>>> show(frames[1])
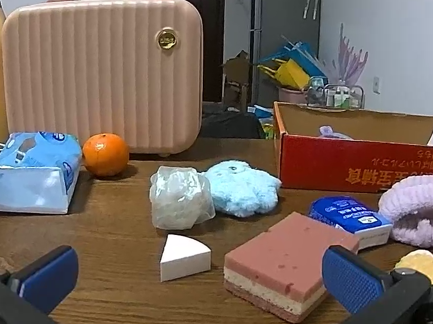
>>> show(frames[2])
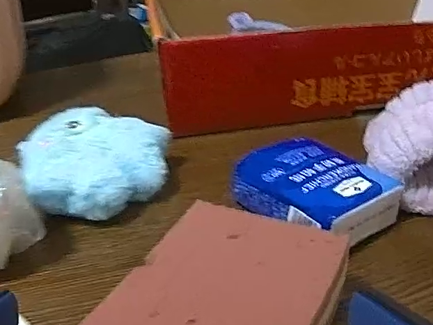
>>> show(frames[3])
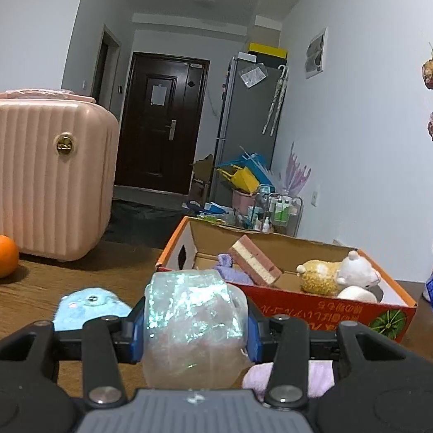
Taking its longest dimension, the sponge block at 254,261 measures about 7 cm.
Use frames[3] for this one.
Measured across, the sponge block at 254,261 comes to 3 cm.
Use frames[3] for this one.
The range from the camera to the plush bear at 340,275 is 40 cm.
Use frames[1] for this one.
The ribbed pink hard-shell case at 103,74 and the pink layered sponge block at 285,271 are 39 cm apart.
